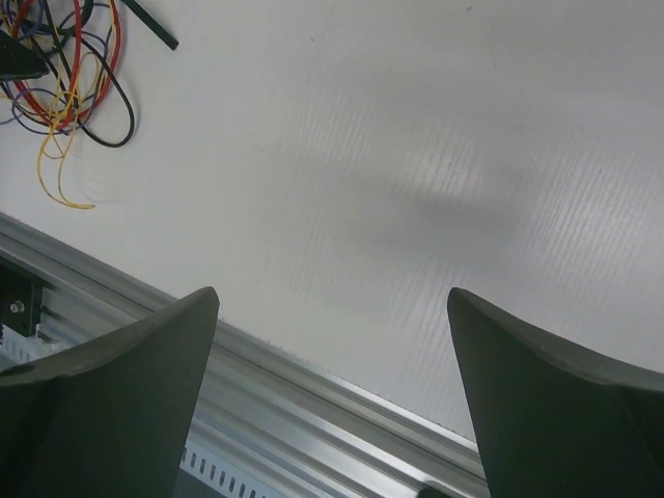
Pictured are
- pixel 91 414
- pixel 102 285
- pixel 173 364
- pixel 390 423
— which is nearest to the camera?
pixel 91 414

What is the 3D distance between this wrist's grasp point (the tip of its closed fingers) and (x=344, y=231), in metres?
0.15

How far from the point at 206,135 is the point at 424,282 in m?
0.20

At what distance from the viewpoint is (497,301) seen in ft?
0.88

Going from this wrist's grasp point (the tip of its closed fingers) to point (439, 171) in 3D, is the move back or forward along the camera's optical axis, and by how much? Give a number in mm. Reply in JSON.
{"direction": "forward", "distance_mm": 116}

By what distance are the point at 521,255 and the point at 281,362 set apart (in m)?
0.20

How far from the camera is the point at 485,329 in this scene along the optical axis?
115 millimetres

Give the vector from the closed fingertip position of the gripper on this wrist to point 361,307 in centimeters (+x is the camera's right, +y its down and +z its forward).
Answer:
(2.0, 2.4, 15.0)

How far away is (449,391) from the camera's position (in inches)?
11.37

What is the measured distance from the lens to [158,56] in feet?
1.05

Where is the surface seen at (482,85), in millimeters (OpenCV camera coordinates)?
(91, -102, 249)

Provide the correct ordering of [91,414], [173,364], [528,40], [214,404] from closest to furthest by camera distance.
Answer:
1. [91,414]
2. [173,364]
3. [528,40]
4. [214,404]

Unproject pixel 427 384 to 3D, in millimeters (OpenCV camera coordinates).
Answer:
(67, 97, 293)

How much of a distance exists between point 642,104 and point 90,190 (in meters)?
0.42

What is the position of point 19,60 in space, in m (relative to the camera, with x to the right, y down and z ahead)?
(-0.238, -0.143, 0.301)

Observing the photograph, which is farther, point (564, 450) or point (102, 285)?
point (102, 285)

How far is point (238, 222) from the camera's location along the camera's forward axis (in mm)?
322

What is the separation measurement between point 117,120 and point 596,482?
39.2cm

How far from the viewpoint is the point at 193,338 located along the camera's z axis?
126mm

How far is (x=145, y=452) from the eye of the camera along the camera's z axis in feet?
0.31

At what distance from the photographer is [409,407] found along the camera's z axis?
300mm

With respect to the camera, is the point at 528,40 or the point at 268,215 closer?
the point at 528,40

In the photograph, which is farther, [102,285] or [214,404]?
[102,285]

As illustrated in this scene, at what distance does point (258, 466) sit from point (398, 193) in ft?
0.88

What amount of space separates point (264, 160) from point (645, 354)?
0.927 ft

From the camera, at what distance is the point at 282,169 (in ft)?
0.99

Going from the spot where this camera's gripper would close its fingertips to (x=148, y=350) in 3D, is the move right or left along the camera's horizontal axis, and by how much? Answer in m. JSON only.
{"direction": "left", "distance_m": 0.044}
